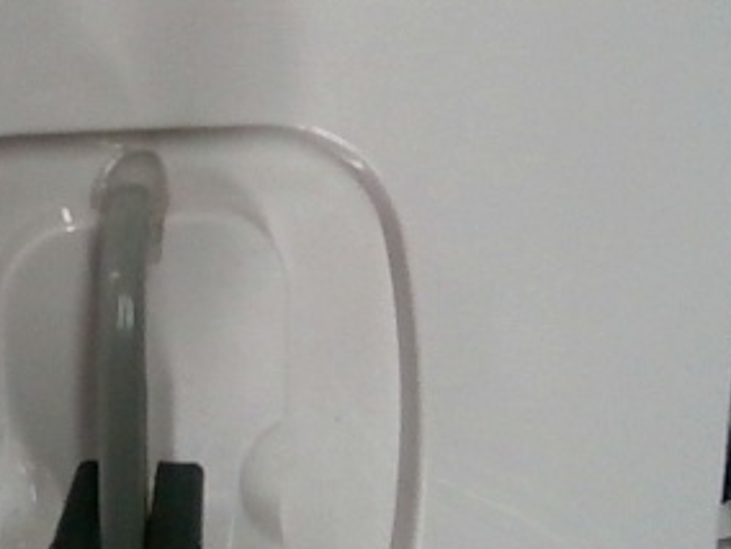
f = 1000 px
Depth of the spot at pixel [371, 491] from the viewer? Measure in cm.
18.8 cm
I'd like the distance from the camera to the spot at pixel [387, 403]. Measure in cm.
18.6 cm
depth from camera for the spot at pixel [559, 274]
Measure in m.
0.193 m
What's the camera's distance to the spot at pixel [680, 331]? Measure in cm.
20.6 cm
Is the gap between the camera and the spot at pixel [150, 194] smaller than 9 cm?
nope
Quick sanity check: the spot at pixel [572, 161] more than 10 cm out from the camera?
yep
